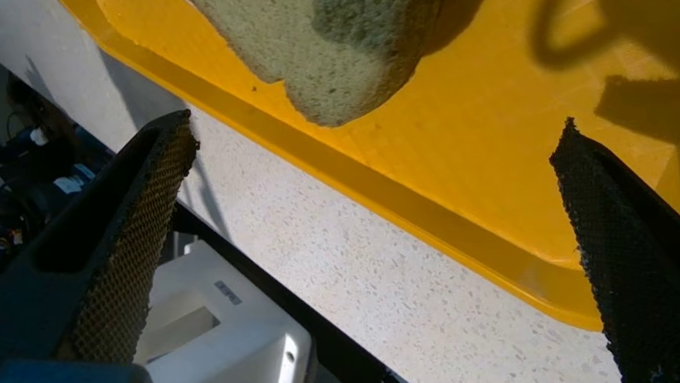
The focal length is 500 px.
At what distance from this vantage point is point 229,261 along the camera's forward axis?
571mm

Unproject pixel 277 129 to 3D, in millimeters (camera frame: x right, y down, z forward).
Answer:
(-32, -31, 251)

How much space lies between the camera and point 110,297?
8.0cm

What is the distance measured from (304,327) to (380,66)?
408 mm

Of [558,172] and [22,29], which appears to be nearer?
[558,172]

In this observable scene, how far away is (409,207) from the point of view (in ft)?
0.679

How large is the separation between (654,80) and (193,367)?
0.417 metres

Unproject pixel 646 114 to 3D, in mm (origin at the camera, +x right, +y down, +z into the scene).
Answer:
(77, -20, 127)

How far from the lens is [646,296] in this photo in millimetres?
89

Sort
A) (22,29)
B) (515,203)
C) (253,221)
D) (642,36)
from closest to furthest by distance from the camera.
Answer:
(642,36) < (515,203) < (253,221) < (22,29)

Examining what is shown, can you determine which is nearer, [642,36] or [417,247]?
[642,36]

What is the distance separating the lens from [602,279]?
10.5 centimetres

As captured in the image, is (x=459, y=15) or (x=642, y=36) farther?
(x=459, y=15)

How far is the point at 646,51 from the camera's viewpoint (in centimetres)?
11.8

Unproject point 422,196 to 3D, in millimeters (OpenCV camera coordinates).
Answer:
(33, 2, 206)

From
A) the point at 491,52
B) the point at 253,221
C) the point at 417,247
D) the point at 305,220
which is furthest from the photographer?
the point at 253,221

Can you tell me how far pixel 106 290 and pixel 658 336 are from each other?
9.0cm

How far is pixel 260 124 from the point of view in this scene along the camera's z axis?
25.7 cm

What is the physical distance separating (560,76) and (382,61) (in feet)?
0.166

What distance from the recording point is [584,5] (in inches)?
4.79

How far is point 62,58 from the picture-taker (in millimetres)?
494

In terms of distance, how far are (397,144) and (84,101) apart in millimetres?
453

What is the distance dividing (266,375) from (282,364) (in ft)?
0.060
